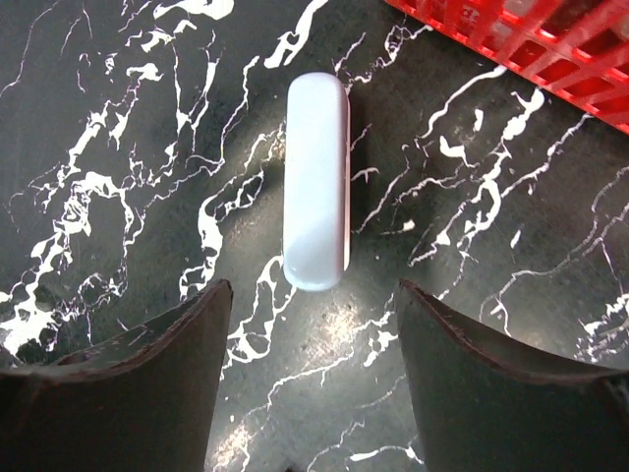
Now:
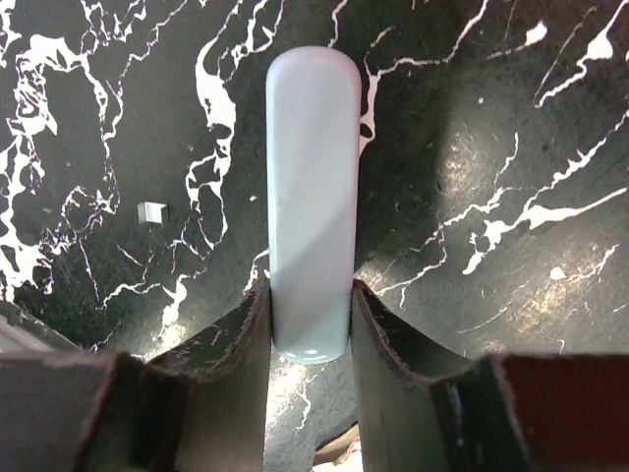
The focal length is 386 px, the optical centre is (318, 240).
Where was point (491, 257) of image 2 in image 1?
[382, 356]
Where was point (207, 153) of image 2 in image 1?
[198, 264]
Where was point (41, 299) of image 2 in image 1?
[42, 355]
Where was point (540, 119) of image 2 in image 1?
[411, 273]
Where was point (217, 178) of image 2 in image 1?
[203, 281]
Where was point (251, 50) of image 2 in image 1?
[237, 206]
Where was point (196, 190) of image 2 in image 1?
[186, 287]
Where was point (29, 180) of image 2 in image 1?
[58, 264]
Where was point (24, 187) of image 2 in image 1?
[52, 268]
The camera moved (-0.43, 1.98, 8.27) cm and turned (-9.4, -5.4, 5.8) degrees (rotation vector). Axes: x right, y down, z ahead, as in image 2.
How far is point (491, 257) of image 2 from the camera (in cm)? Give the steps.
Same point in image 1: (382, 356)
Lens distortion: small
With the camera's turn undone = (382, 356) rotated by (9.4, 5.4, -5.8) degrees = (425, 283)
Parallax in x = 425 − 491 = -66 px
Pixels from centre = 425 − 318 = 107 px
Depth = (focal length × move right − pixels from centre × move ahead) / parallax = (386 × (-0.43) − 107 × 8.27) / (-66) = (-165.98 − 884.89) / (-66) = -1050.87 / (-66) = 15.9 cm
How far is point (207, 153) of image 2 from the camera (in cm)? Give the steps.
Same point in image 1: (198, 264)
Lens distortion: small
With the camera's turn undone = (198, 264) rotated by (9.4, 5.4, -5.8) degrees = (237, 211)
Parallax in y = 211 − 153 = 58 px
Pixels from centre = 211 − 240 = -29 px
Depth = (focal length × move down − pixels from centre × move ahead) / parallax = (386 × 1.98 − (-29) × 8.27) / 58 = (764.28 − (-239.83)) / 58 = 1004.11 / 58 = 17.3 cm
